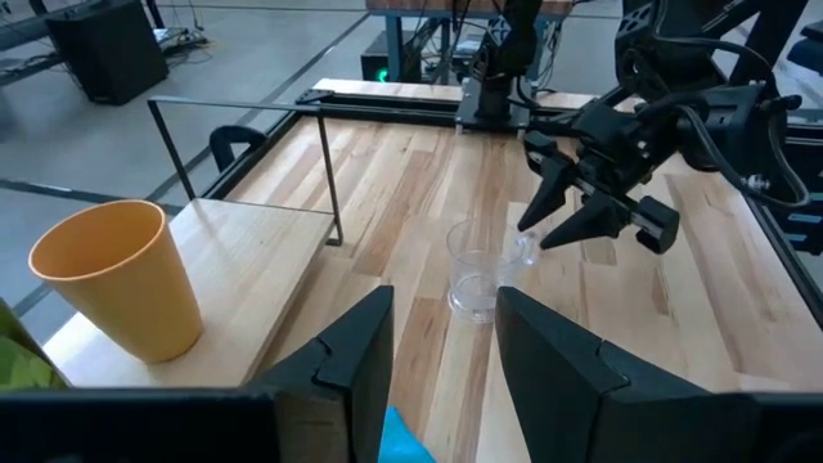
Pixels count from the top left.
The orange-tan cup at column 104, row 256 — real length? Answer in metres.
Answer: 0.133 m
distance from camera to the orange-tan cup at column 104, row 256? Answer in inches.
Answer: 12.9 in
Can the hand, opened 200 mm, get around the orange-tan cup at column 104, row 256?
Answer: yes
